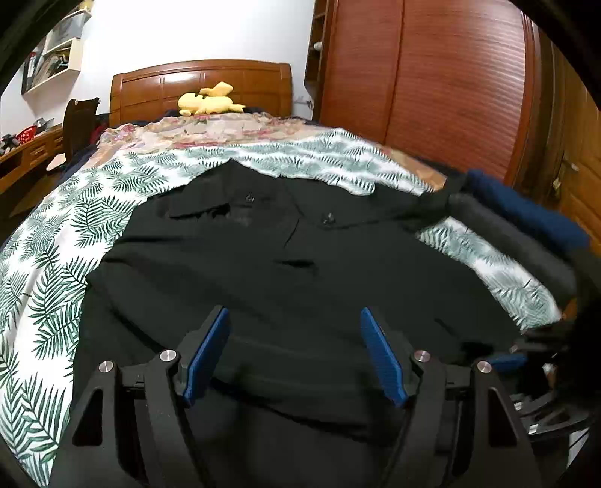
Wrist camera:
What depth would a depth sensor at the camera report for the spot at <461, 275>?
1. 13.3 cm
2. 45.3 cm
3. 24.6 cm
3
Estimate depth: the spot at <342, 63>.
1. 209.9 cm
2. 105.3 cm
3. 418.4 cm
2
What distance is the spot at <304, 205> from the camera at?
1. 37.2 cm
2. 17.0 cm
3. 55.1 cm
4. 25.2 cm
1
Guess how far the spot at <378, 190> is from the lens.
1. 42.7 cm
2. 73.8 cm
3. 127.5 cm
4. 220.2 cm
1
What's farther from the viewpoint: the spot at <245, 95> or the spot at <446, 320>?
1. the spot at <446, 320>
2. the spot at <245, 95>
2
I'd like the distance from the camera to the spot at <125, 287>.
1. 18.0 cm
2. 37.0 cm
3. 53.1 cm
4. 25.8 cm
1
